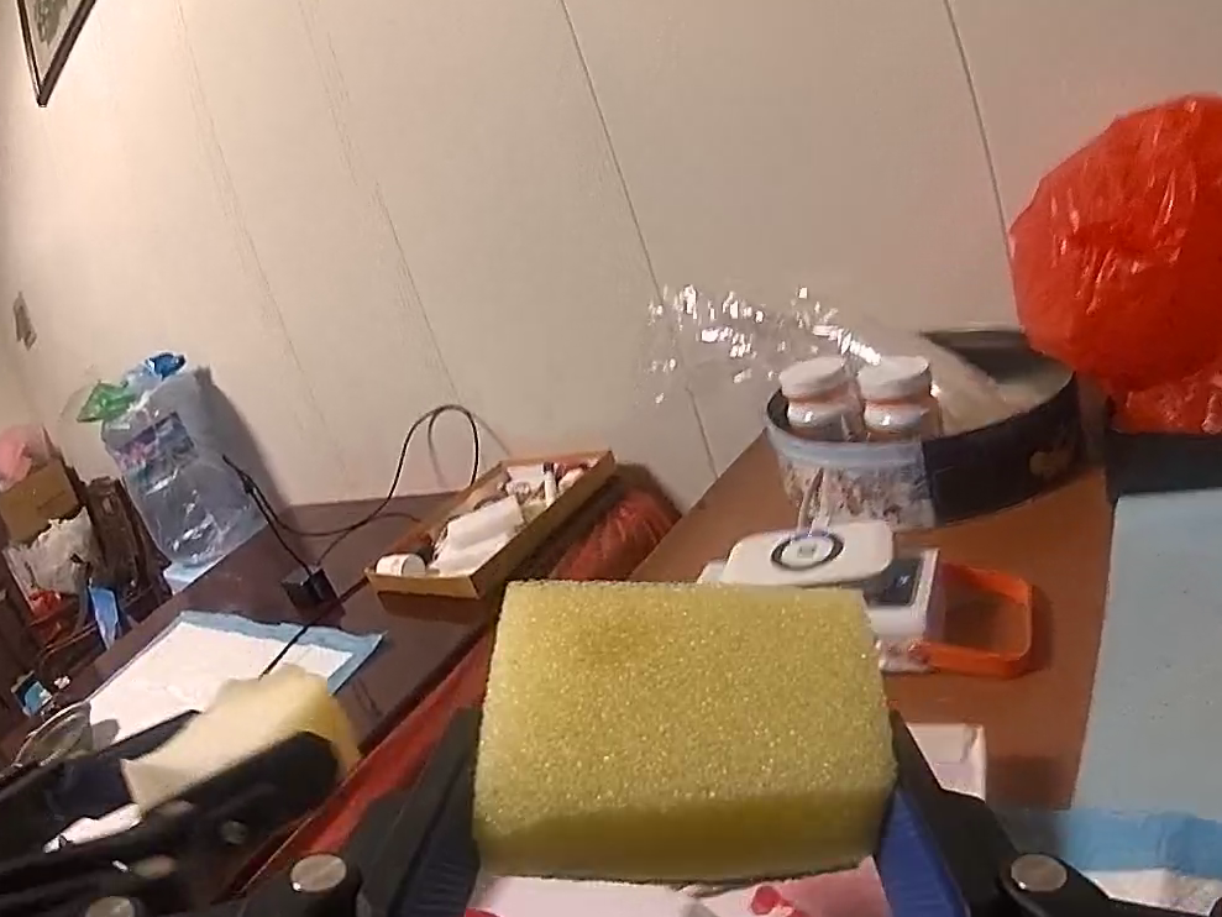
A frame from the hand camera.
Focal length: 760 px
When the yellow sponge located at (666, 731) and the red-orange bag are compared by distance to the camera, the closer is the yellow sponge.
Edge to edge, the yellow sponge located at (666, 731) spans 0.057 m.
